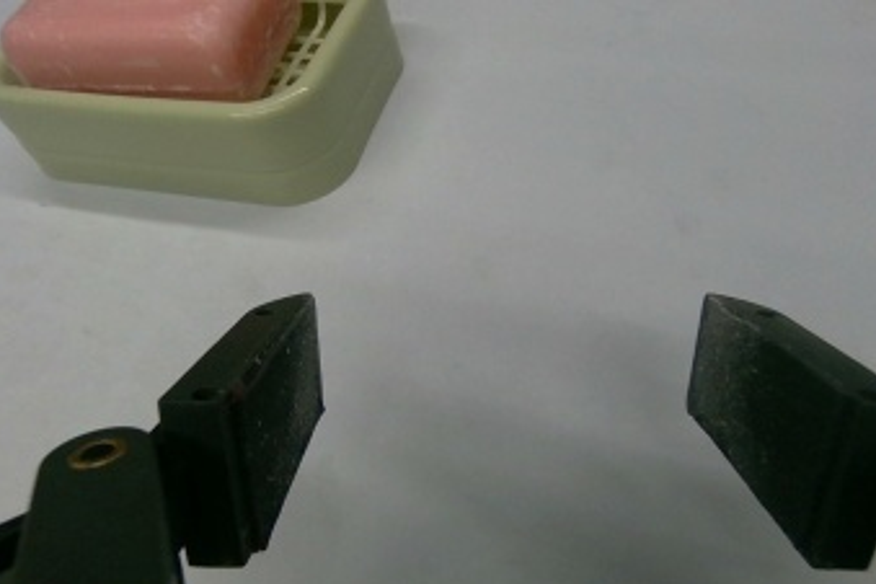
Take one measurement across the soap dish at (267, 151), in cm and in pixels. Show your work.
Actual size ≈ 12.1 cm
Opposite edges: (24, 146), (391, 88)
Apparent size = √((391 - 24)² + (146 - 88)²) = 372 px
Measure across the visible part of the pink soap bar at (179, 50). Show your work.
Actual size ≈ 8.1 cm
Opposite edges: (3, 50), (282, 50)
Apparent size = 282 - 3 = 279 px
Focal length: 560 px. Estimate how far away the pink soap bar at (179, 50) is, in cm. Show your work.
Depth = focal length × actual size / apparent size = 560 × 8.1 / 279 = 16.3 cm
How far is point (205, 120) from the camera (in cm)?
15.2
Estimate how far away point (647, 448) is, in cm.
12.3
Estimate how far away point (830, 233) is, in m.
0.146
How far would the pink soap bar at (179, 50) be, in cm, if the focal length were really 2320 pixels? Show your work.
Depth = focal length × actual size / apparent size = 2320 × 8.1 / 279 = 67.4 cm
